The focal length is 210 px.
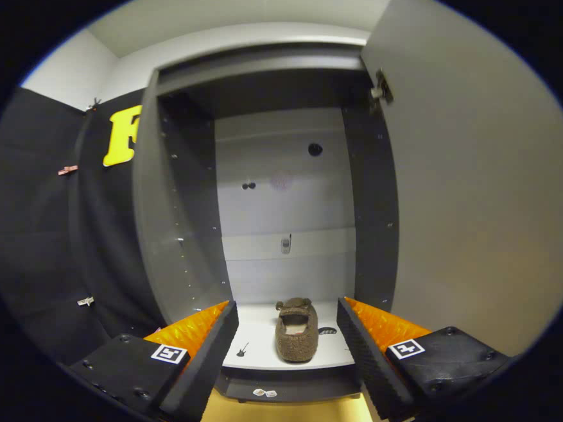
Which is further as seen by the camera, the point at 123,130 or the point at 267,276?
the point at 123,130

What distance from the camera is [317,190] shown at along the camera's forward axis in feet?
1.661

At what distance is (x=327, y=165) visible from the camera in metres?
0.499

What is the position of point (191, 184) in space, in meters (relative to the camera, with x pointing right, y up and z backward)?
(-0.176, 0.060, -0.384)

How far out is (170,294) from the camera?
0.844ft

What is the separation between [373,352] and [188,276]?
333mm

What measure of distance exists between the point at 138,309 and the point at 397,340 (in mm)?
1017

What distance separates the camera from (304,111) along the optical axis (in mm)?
488

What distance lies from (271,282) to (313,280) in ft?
0.371

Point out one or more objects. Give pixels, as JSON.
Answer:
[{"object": "brown fuzzy slipper", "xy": [296, 333]}, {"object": "open door", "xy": [474, 192]}]

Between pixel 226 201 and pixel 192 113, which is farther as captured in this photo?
pixel 226 201

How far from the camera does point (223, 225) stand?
1.736 ft

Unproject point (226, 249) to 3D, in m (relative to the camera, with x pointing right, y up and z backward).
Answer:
(-0.144, -0.115, -0.534)

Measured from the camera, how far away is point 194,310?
313 millimetres

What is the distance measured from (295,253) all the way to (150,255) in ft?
1.185

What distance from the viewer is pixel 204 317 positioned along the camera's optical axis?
0.117 meters

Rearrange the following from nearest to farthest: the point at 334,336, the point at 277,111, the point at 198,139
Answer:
the point at 334,336 < the point at 198,139 < the point at 277,111

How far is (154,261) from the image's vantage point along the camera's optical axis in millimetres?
238
